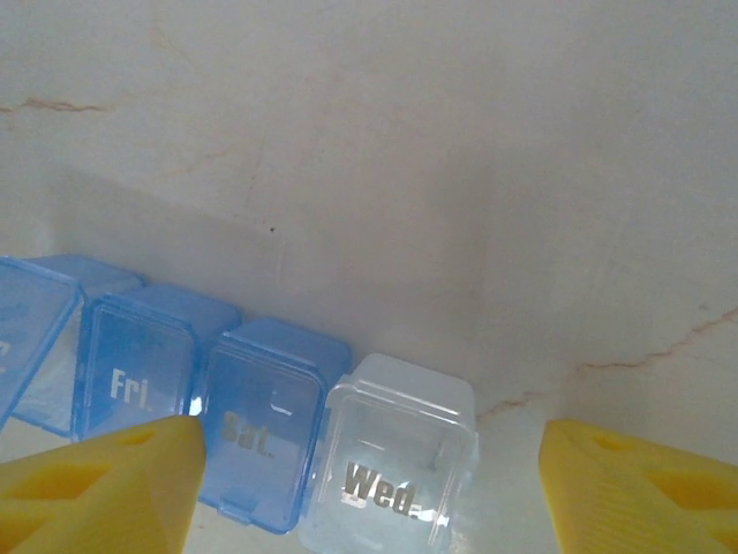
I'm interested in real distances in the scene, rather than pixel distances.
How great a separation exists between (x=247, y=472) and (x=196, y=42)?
9.7 centimetres

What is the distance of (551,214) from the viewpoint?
9.2cm

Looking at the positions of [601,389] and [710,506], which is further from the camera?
[601,389]

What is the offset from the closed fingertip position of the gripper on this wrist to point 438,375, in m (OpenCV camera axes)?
(0.015, -0.012, 0.007)

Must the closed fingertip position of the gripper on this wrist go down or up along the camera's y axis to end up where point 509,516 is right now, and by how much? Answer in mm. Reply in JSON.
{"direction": "down", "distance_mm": 22}

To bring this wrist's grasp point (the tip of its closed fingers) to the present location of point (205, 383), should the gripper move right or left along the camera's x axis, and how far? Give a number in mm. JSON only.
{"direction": "left", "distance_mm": 34}

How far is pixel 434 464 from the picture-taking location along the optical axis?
0.085 meters

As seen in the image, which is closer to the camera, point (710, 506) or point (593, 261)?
point (710, 506)

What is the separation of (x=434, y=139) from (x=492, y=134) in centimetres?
1.2

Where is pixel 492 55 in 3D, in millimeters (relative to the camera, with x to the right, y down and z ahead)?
(25, -44, 89)

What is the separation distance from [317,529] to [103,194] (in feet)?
0.318

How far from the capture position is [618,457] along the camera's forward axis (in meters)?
0.073

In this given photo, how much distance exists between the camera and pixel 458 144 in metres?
0.094

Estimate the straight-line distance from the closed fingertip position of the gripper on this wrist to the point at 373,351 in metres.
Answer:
0.020

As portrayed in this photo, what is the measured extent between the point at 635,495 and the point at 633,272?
4.4 centimetres

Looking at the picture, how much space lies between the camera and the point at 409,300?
0.102 meters

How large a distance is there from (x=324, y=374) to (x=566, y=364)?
0.051m

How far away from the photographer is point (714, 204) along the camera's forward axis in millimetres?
84

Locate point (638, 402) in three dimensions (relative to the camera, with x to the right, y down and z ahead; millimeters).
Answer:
(56, 26, 93)

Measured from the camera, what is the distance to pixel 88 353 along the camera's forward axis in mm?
98

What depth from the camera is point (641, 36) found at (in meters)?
0.083

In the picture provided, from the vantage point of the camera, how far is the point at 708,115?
0.082 metres

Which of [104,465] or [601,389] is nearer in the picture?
[104,465]

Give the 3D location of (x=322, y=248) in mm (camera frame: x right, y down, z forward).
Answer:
(-10, -7, 105)
